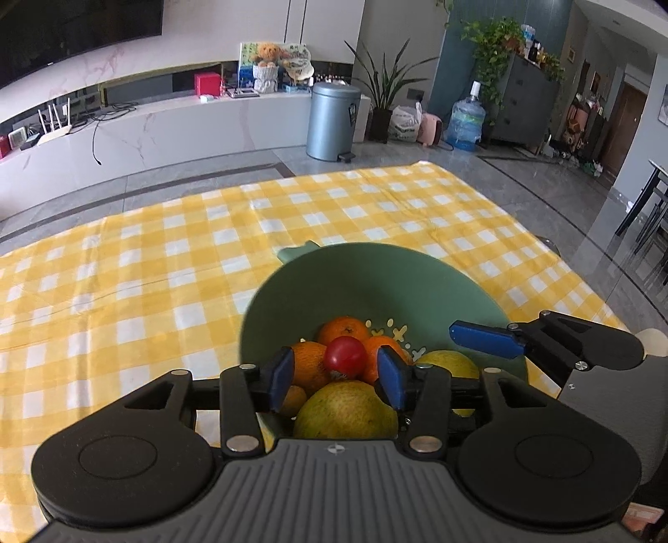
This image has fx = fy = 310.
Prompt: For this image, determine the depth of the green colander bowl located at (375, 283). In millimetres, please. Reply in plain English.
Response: The green colander bowl located at (375, 283) sits 273 millimetres from the camera.

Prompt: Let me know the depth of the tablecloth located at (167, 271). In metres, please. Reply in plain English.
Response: From the lens, the tablecloth located at (167, 271) is about 0.310 metres away.

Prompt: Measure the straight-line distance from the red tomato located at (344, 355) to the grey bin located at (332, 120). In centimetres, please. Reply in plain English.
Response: The actual distance between the red tomato located at (344, 355) and the grey bin located at (332, 120) is close to 147.2 centimetres.

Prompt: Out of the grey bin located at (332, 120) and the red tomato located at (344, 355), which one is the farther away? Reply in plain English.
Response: Ranking the grey bin located at (332, 120) and the red tomato located at (344, 355) by depth, the farther comes out as the grey bin.

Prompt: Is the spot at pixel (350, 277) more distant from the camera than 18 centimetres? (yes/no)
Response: yes

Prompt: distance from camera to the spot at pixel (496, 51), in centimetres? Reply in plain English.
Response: The depth of the spot at pixel (496, 51) is 178.0 centimetres.

